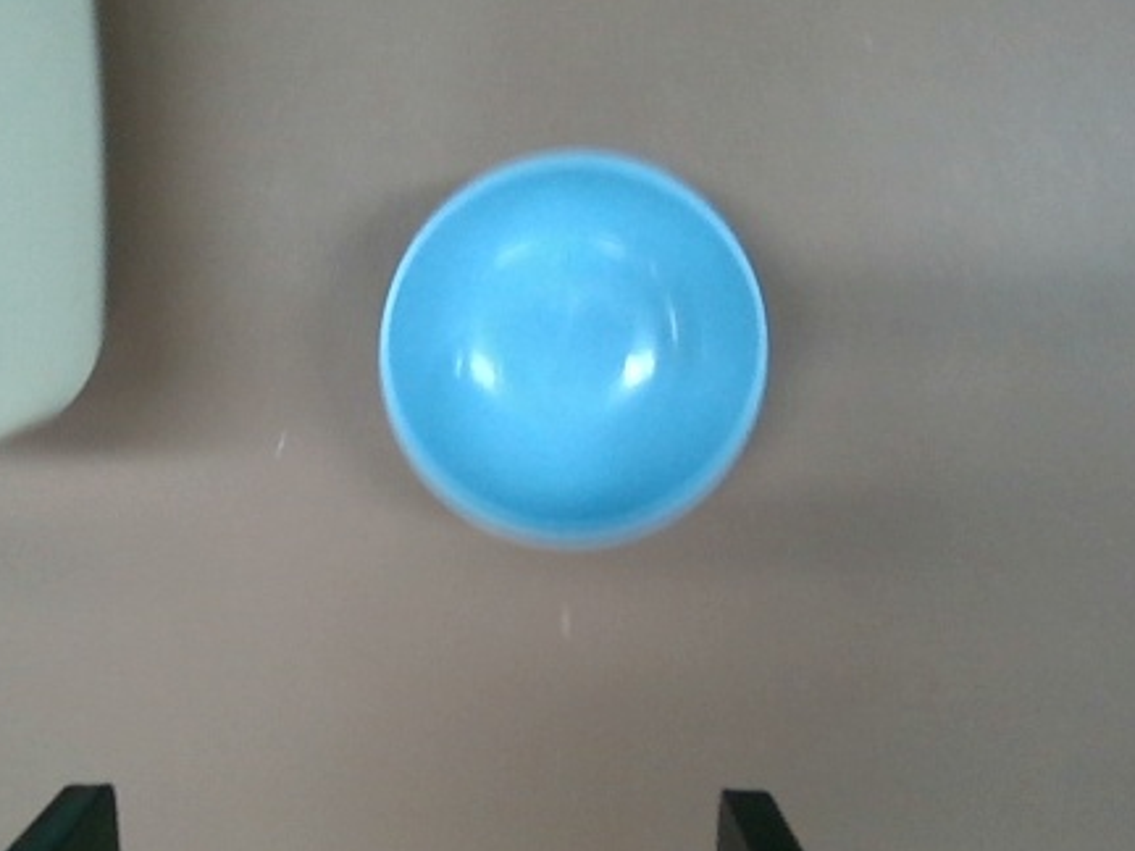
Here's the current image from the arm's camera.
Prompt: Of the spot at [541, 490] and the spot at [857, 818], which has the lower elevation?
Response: The spot at [857, 818]

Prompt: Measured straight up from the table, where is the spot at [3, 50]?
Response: 9.5 cm

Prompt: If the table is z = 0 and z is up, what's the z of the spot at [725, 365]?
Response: 3.3 cm

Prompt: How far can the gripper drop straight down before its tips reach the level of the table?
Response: 26.2 cm

